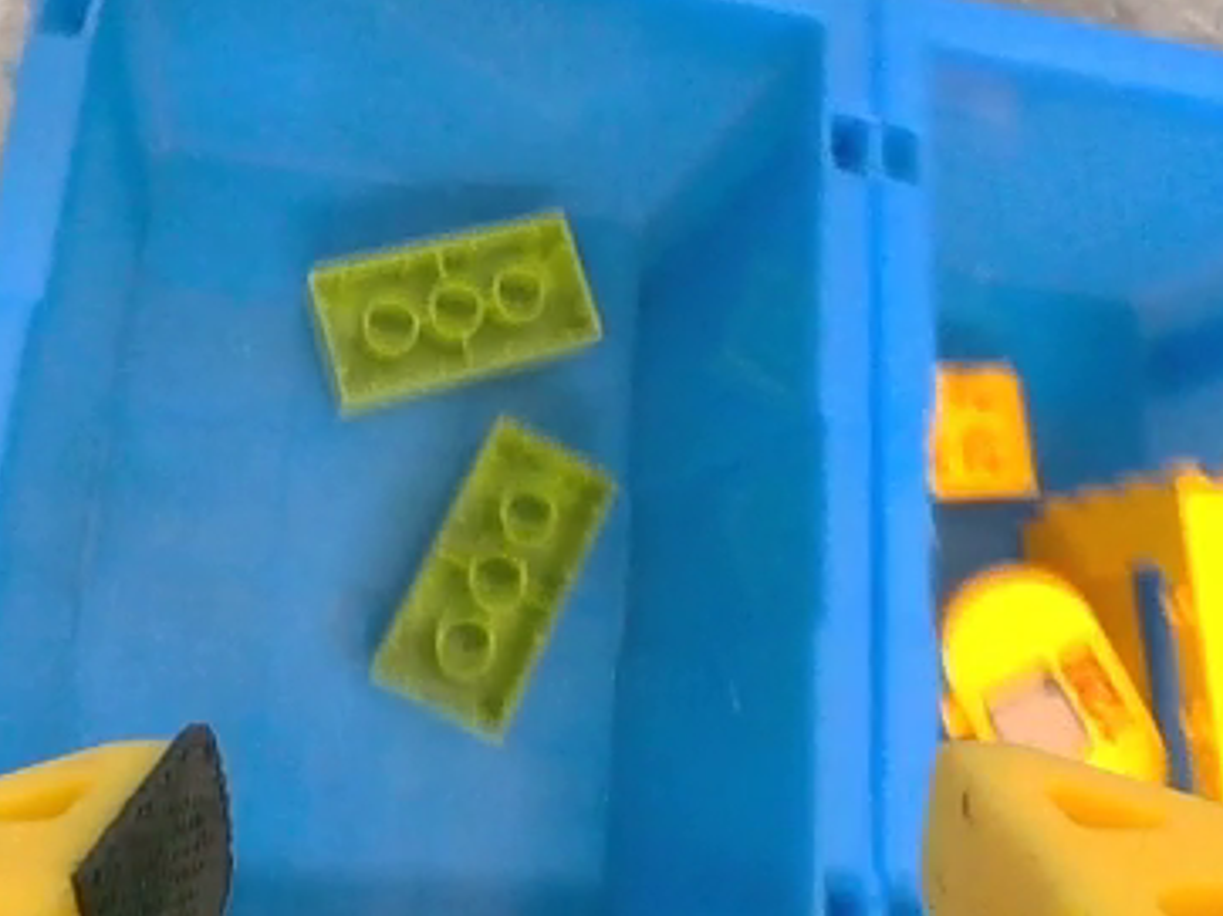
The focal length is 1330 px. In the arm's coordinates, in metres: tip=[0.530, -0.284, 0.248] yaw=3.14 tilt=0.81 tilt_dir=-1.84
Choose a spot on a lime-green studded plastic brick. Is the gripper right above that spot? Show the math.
Lime-green studded plastic brick: at (474, 620)
Going straight down, the gripper lands at: (310, 785)
Gap right in the image ≈ 0.033 m
Gap up in the image ≈ 0.035 m
Image right, in the arm's axes = (cos(yaw), sin(yaw)) = (cos(3.14), sin(3.14)) = (-1.000, 0.002)
Image up, in the arm's axes = (-sin(yaw), cos(yaw)) = (-0.002, -1.000)
Move = gap right · image right + gap up · image up = 0.033 · (-1.000, 0.002) + 0.035 · (-0.002, -1.000) = (-0.033, -0.035) m
Goal = tip + move = (0.530, -0.284) + (-0.033, -0.035) = (0.497, -0.319) m
Distance to move = √((-0.033)² + (-0.035)²) = 0.048 m
Lined up (within 0.02 m)? 0.048 ≥ 0.02, so no
